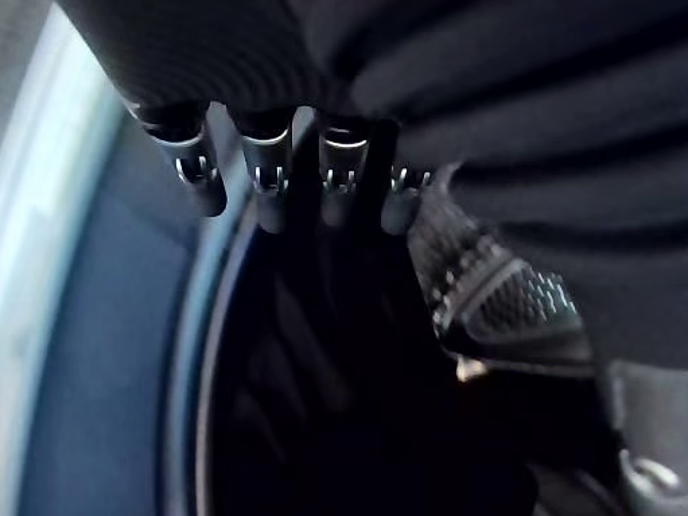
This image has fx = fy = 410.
The camera's distance to point (78,356) comes out to 146 mm.
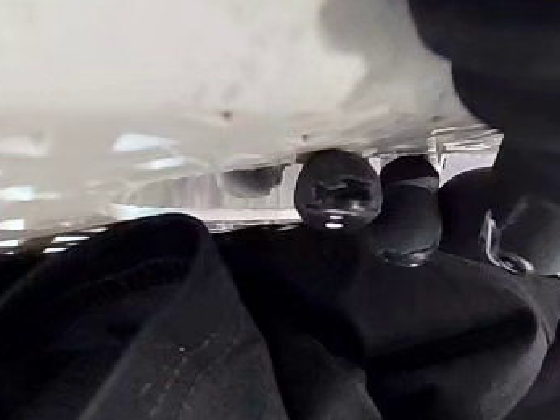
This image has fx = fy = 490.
The camera's distance to point (298,240) comes out to 107 mm.
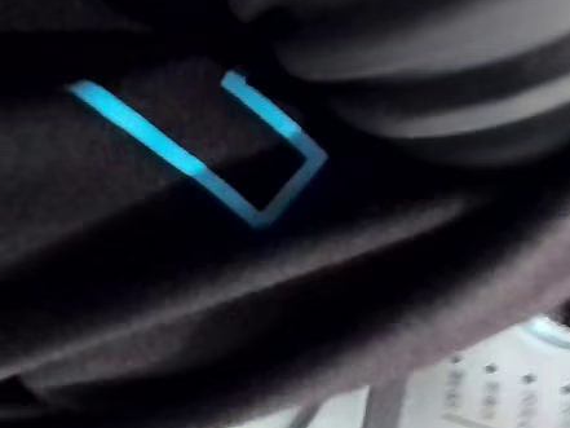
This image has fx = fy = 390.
The camera's distance to point (203,155) comes out to 70 mm.
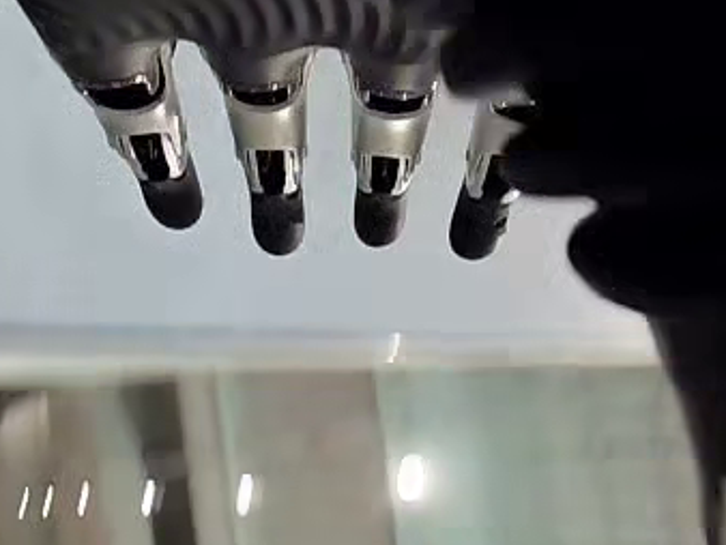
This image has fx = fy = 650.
The camera's distance to point (18,320) comes out to 466 mm.
